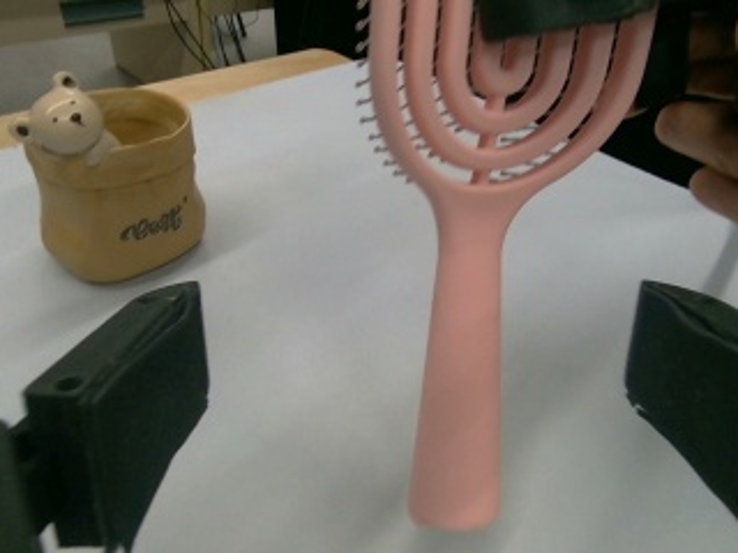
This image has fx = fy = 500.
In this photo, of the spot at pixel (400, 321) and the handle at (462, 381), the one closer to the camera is the handle at (462, 381).
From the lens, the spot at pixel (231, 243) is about 30.5 centimeters away.
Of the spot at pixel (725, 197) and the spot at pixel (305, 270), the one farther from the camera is the spot at pixel (305, 270).
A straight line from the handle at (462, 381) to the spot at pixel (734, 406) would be 7.6 centimeters long.
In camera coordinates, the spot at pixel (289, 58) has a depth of 60.3 centimeters.
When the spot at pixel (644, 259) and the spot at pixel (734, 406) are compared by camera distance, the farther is the spot at pixel (644, 259).
